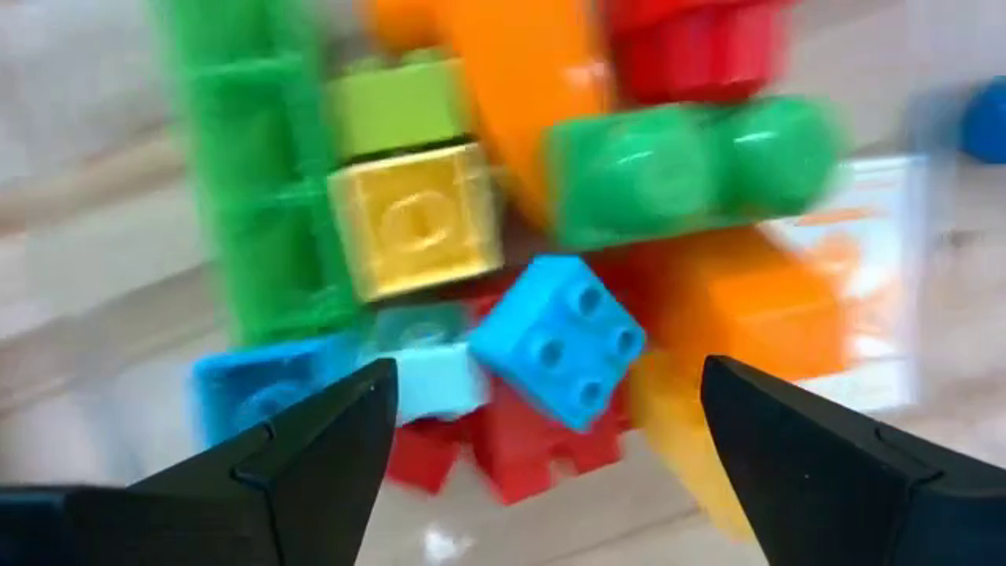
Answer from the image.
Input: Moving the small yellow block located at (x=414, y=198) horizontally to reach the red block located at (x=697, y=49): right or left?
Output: right
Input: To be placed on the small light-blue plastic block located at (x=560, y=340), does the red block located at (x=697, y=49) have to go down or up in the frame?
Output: down
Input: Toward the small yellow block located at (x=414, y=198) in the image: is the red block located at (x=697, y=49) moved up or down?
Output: down
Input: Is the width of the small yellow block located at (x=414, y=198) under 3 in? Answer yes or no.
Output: Yes
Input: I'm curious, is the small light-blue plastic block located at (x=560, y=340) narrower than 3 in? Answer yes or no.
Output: Yes
